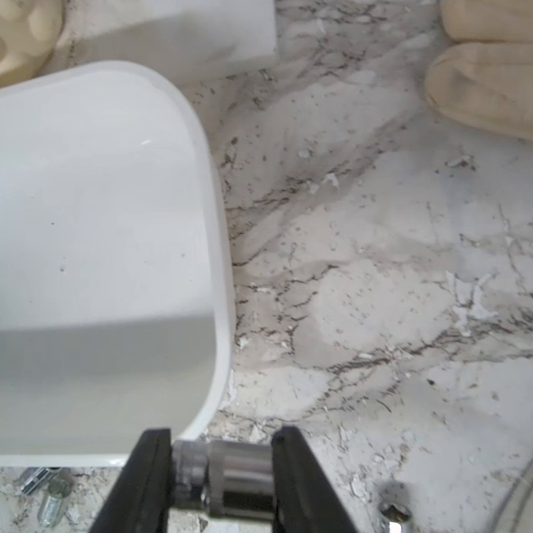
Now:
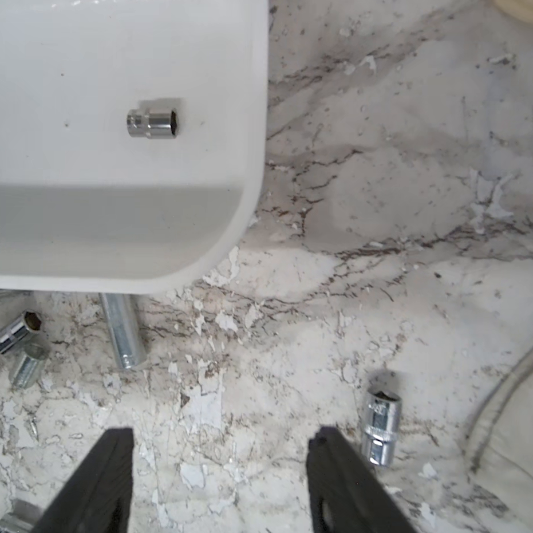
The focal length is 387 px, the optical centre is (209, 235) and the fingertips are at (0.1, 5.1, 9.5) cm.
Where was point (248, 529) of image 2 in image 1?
out of view
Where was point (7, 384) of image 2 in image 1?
[38, 519]
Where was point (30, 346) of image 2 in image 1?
[55, 482]
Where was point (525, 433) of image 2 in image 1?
out of view
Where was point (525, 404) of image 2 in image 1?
out of view
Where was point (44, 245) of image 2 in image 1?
[56, 384]
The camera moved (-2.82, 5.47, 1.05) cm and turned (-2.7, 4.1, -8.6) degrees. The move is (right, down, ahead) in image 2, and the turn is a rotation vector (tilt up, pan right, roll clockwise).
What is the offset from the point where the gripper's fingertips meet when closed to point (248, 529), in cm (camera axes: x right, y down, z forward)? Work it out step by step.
In image 1: out of view, so can't triangulate
Depth ≈ 20.9 cm
Right of the camera ≈ 2.1 cm
Down from the camera ≈ 14.9 cm
From the fingertips = (right, down, depth) − fingertips = (2.1, 14.9, 20.9) − (0.1, 5.1, 9.5) = (2.0, 9.8, 11.4) cm
Between the fingers? no
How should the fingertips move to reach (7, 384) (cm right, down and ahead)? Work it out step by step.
In image 1: (38, 519)
Lens distortion: small, but non-square pixels can throw off triangulation
Depth ≈ 24.0 cm
Right of the camera ≈ -12.6 cm
Down from the camera ≈ 8.7 cm
From the fingertips = (right, down, depth) − fingertips = (-12.6, 8.7, 24.0) − (0.1, 5.1, 9.5) = (-12.7, 3.6, 14.5) cm
Between the fingers? no
